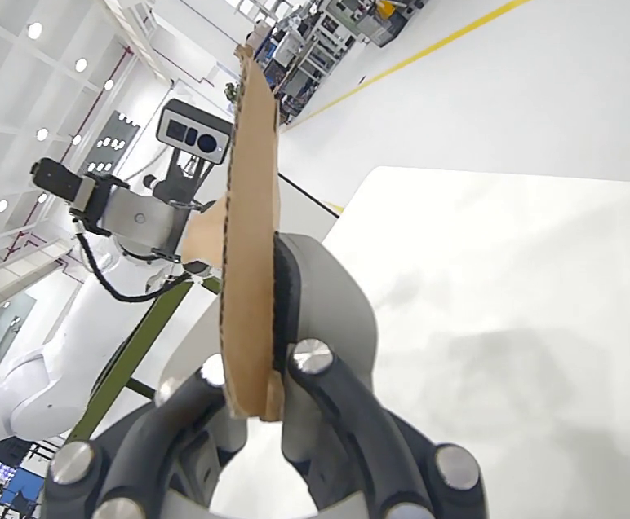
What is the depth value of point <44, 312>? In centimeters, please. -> It's about 570.7 centimeters away.
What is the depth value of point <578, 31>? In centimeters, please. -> It's about 146.7 centimeters away.
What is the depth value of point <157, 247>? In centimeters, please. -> It's about 31.6 centimeters away.
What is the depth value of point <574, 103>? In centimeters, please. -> It's about 129.5 centimeters away.
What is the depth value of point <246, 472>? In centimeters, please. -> It's about 48.7 centimeters away.
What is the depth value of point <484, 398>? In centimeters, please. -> It's about 27.1 centimeters away.
